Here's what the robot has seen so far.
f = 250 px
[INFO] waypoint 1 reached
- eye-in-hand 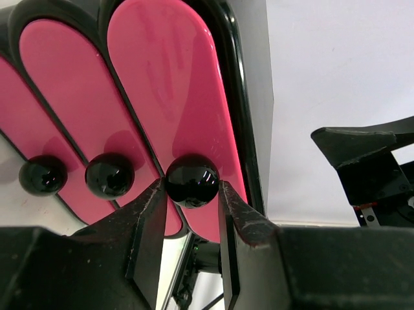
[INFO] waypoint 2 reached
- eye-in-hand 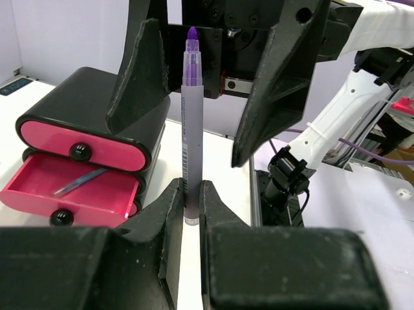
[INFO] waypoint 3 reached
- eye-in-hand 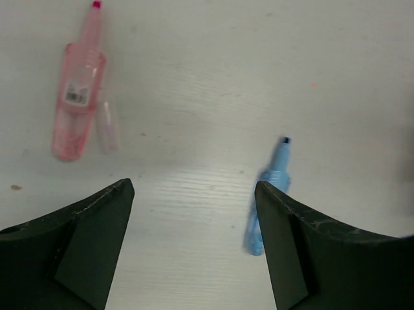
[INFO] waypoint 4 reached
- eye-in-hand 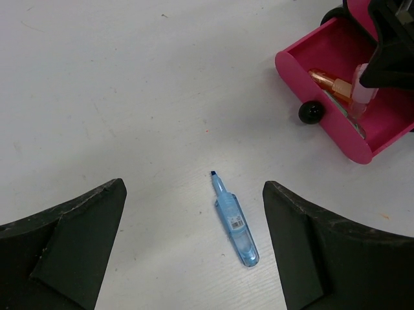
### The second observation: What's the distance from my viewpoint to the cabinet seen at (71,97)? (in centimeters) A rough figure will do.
around 40 centimeters

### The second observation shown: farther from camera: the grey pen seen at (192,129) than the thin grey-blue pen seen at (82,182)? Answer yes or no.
no

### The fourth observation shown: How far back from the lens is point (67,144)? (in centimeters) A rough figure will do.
around 32 centimeters

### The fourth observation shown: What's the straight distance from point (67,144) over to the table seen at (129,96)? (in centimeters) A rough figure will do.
around 10 centimeters

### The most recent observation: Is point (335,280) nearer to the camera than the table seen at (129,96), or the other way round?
point (335,280)

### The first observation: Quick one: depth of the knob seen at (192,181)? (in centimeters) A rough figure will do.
around 13 centimeters

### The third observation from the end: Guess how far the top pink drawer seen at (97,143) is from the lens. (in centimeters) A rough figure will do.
around 36 centimeters

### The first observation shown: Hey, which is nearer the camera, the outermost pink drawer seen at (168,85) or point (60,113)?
the outermost pink drawer seen at (168,85)

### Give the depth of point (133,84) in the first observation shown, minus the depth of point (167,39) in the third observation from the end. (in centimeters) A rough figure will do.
-5 centimeters

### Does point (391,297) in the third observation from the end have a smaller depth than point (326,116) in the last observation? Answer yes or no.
no

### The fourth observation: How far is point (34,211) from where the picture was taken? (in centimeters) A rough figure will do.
around 30 centimeters

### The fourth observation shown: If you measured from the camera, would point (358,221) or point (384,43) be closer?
point (384,43)

